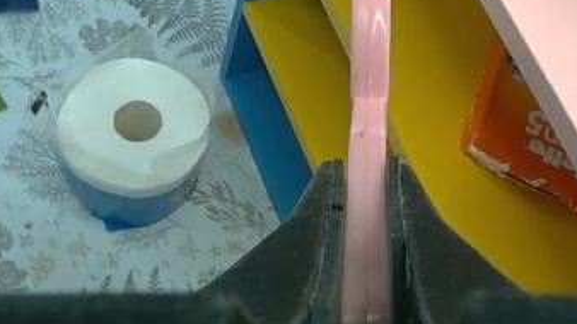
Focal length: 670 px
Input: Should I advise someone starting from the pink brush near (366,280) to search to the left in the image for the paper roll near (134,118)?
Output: yes
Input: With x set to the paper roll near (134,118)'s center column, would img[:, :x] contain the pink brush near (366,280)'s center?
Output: no
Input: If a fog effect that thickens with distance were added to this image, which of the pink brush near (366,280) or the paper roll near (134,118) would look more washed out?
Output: the paper roll
